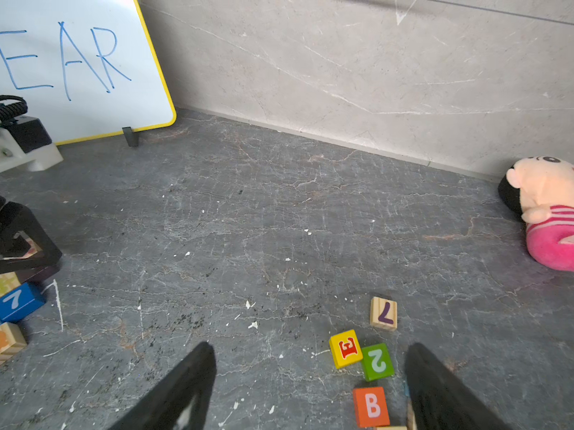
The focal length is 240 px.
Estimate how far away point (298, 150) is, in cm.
47.3
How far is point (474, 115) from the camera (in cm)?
43.3
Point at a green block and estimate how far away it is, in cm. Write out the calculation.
Location: (378, 368)
Edges: (362, 365), (390, 358)
Apparent size = √((390 - 362)² + (365 - 358)²) = 29 px
Actual size ≈ 3.2 cm
Distance from the camera = focal length × actual size / apparent size = 240 × 3.2 / 29 = 26.5 cm
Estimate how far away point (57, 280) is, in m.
0.299
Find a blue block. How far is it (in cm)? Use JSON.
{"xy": [31, 299], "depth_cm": 27.1}
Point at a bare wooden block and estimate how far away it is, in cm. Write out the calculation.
Location: (383, 308)
Edges: (370, 313), (396, 313)
Apparent size = 396 - 370 = 26 px
Actual size ≈ 3.3 cm
Distance from the camera = focal length × actual size / apparent size = 240 × 3.3 / 26 = 30.5 cm
